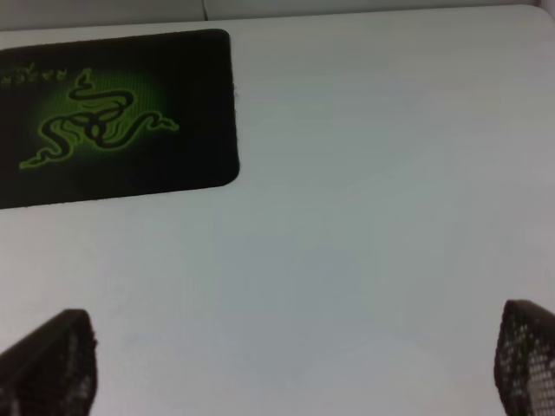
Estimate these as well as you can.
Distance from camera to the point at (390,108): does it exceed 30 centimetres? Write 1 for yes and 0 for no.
1
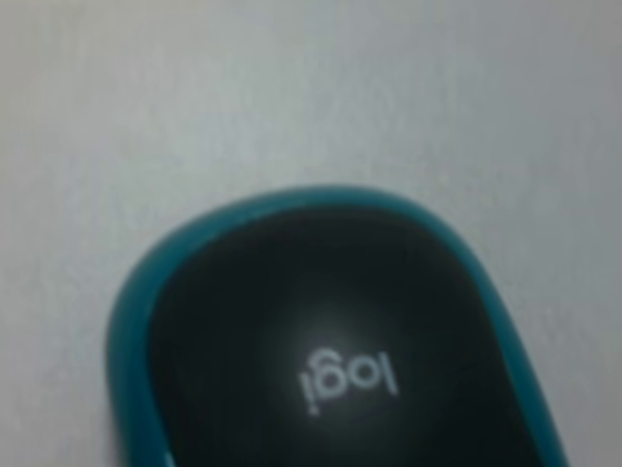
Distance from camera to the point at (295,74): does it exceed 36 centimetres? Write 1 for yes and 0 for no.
0
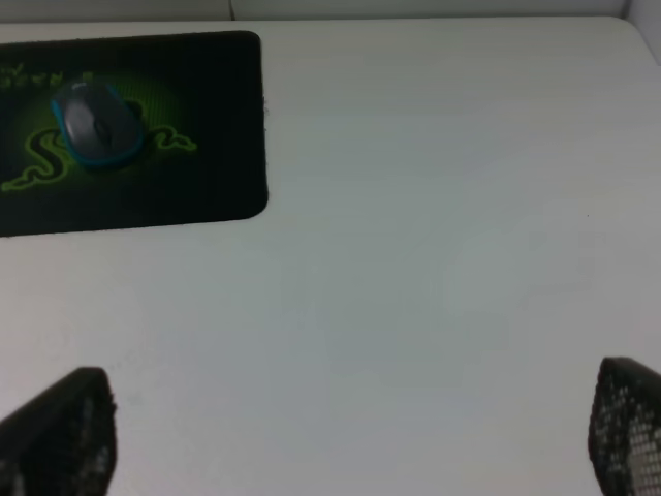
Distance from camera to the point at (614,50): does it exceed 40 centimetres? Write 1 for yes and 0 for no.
1
